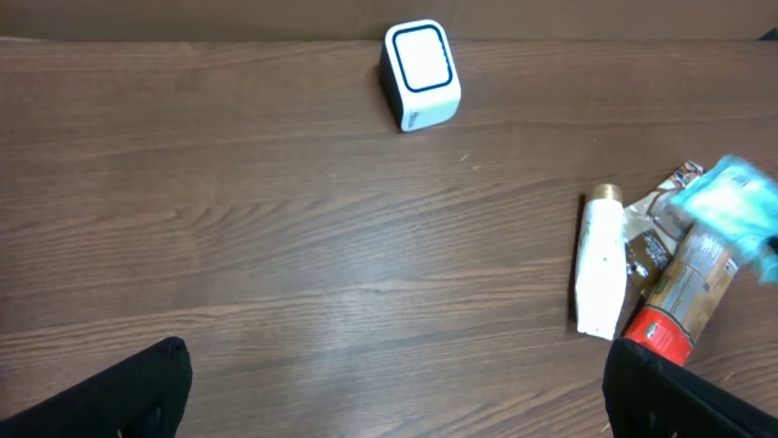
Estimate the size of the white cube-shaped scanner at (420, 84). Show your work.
True span ≈ 13.9 cm
Endpoints: (404, 24), (431, 125)
Apparent span = √((431 − 404)² + (125 − 24)²) = 105 px
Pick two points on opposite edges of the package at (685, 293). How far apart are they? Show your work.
True span ≈ 8.0 cm
Endpoints: (661, 279), (713, 309)
Apparent span = √((713 − 661)² + (309 − 279)²) = 60 px
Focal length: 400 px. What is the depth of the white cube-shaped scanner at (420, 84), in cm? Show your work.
Distance from the camera = focal length × true span ÷ apparent span = 400 × 13.9 ÷ 105 = 53.0 cm
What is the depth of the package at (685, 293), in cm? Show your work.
Distance from the camera = focal length × true span ÷ apparent span = 400 × 8.0 ÷ 60 = 53.3 cm
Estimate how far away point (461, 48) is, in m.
0.646
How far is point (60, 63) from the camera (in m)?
0.521
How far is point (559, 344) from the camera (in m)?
0.522
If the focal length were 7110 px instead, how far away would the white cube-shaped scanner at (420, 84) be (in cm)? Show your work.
Distance from the camera = focal length × true span ÷ apparent span = 7110 × 13.9 ÷ 105 = 941.2 cm
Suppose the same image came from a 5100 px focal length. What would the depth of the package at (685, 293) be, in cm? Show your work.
Distance from the camera = focal length × true span ÷ apparent span = 5100 × 8.0 ÷ 60 = 680.0 cm
